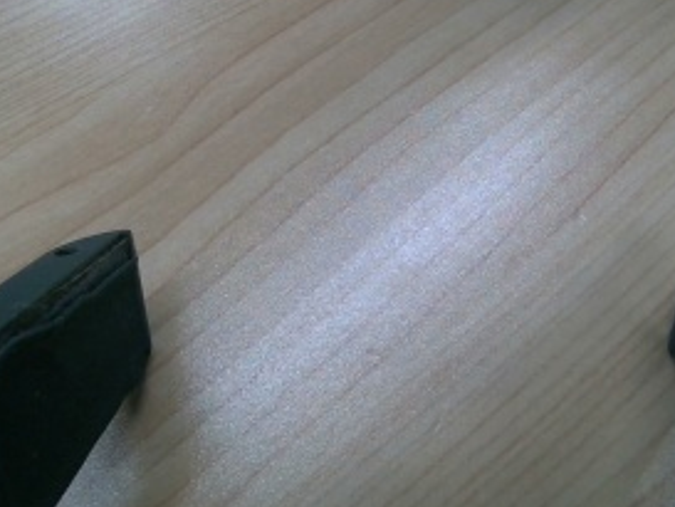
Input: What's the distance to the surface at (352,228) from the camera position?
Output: 4.2 inches.
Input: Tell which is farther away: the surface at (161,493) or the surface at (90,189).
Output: The surface at (90,189).
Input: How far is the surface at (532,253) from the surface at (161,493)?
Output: 3.1 inches.
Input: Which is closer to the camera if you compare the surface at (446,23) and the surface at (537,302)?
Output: The surface at (537,302).
